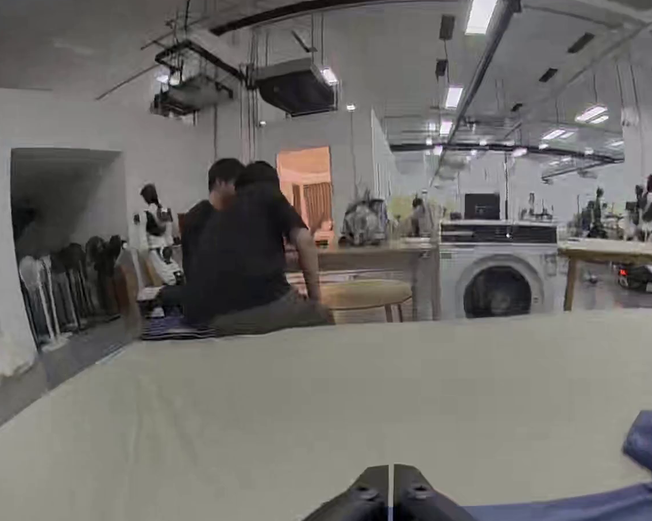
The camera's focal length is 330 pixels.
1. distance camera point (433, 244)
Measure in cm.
152.0 cm
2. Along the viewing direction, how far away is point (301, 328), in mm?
1069 mm
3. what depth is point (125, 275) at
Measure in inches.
170.1 in
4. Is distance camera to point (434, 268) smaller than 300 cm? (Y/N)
Y
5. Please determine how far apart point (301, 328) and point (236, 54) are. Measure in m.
4.647 m
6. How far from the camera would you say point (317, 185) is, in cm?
688.0 cm
